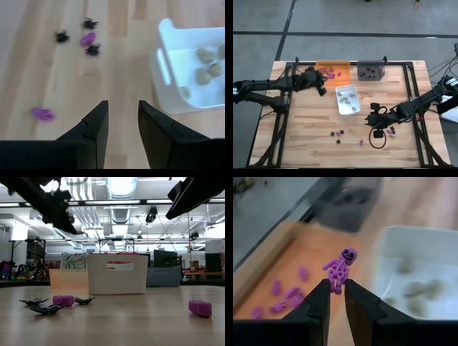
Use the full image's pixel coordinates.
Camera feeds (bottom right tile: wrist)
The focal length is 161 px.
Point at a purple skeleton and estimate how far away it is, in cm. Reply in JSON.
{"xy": [340, 268], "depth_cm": 10.8}
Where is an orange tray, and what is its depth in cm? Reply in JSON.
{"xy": [257, 293], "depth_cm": 33.9}
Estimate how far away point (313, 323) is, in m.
0.04
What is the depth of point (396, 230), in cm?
26.8
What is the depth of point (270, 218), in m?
1.91
